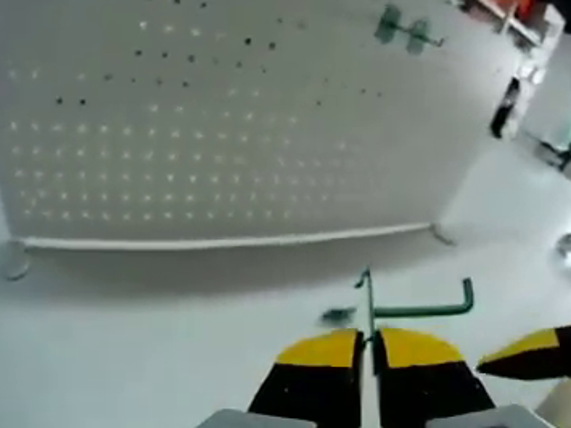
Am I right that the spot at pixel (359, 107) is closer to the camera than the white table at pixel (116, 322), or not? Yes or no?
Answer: No
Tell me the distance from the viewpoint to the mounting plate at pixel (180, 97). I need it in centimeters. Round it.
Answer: Its depth is about 31 cm.
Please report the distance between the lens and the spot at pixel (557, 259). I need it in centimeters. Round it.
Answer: 61 cm from the camera.
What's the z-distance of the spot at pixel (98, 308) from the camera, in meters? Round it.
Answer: About 0.31 m from the camera.
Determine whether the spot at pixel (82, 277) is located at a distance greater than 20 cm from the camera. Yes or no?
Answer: Yes
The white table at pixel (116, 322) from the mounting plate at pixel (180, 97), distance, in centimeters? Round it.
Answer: approx 23 cm
